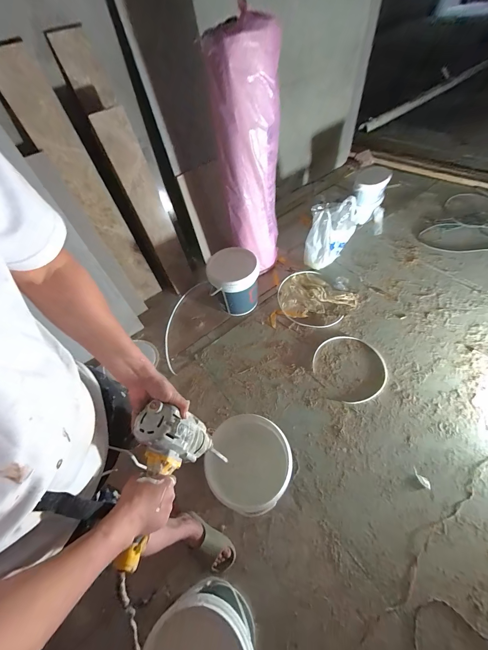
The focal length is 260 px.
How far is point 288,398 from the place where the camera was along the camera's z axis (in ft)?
4.408

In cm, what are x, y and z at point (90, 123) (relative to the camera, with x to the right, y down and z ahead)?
(-69.6, -91.5, 116.7)

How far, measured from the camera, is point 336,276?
1872 millimetres

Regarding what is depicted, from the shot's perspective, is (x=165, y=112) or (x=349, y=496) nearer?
(x=349, y=496)

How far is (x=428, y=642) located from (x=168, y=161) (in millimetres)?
2351

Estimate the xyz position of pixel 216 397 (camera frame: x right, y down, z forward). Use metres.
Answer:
(-0.151, 0.392, 1.383)

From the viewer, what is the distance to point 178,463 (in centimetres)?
53.0

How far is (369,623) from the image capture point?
86.4cm

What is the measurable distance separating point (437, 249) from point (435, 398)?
1.279m

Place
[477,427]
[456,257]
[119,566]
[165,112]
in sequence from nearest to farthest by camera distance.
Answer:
[119,566]
[477,427]
[165,112]
[456,257]

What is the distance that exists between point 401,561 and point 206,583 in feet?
2.349

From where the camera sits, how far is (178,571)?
99.1cm

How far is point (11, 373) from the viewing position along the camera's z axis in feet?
0.768

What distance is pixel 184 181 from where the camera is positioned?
160.5cm

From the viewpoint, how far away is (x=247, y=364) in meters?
1.480

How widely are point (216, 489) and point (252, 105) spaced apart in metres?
1.502

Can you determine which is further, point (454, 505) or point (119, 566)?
point (454, 505)

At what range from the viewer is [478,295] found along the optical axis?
166.4 centimetres

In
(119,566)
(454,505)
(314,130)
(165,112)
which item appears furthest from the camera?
(314,130)

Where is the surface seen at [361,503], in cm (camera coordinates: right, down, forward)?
(48.5, 73.8, 106.1)

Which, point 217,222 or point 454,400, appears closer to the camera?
point 454,400

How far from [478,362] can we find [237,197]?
160.1 centimetres

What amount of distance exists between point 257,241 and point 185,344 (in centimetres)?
79.4
